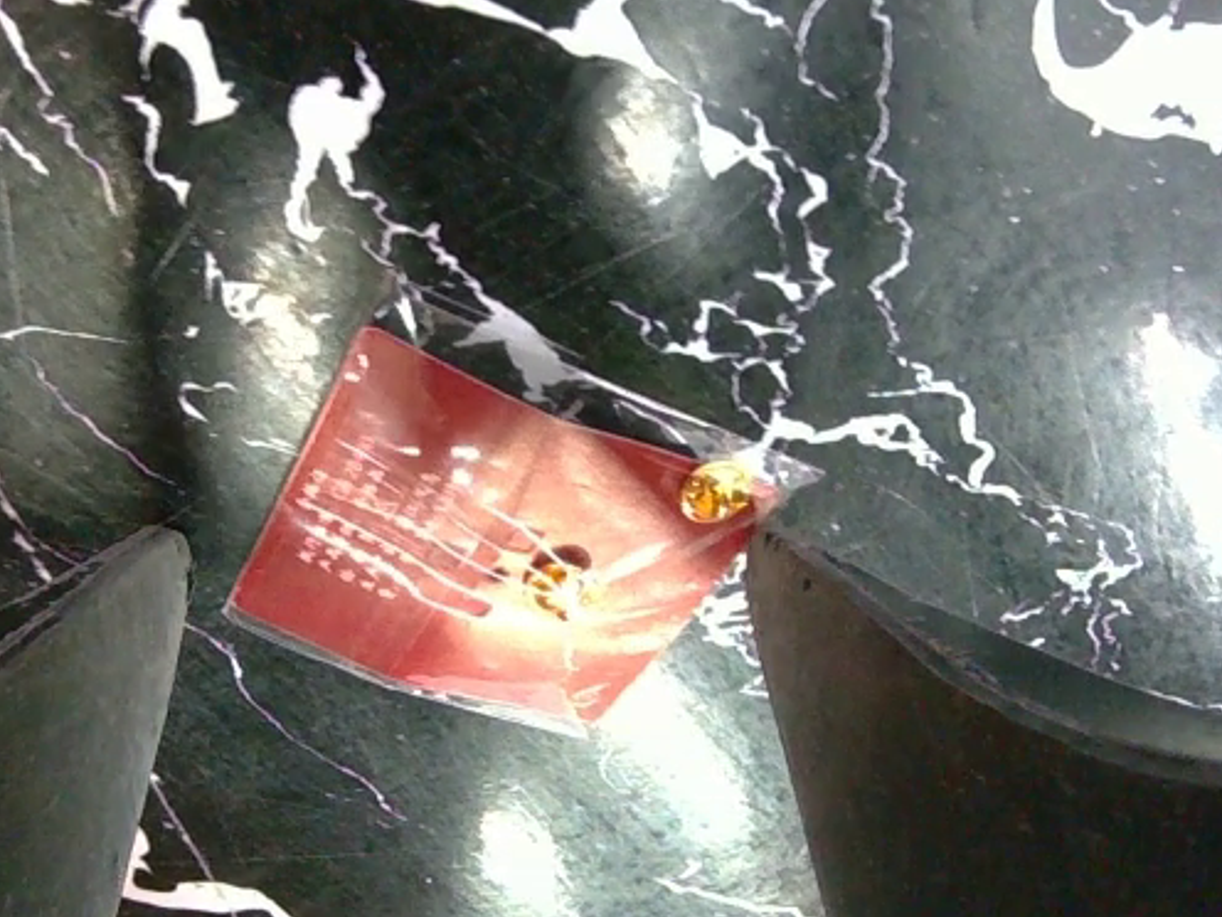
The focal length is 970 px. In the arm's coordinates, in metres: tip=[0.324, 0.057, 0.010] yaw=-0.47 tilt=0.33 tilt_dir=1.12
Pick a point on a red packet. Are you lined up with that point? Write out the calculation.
Red packet: pixel (469, 548)
Where the gripper would land: (471, 557)
Error right in the image: about 0.000 m
Error up in the image: about 0.002 m
Image right, in the arm's axes = (cos(yaw), sin(yaw)) = (cos(-0.47), sin(-0.47)) = (0.892, -0.453)
Image up, in the arm's axes = (-sin(yaw), cos(yaw)) = (0.453, 0.892)
Move = error right * image right + error up * image up = 0.000 * (0.892, -0.453) + 0.002 * (0.453, 0.892) = (0.001, 0.002) m
Target = tip + move = (0.324, 0.057) + (0.001, 0.002) = (0.325, 0.059) m
Length of the move = sqrt(0.001^2 + 0.002^2) = 0.002 m
Lined up (within 0.02 m)? 0.002 < 0.02, so yes
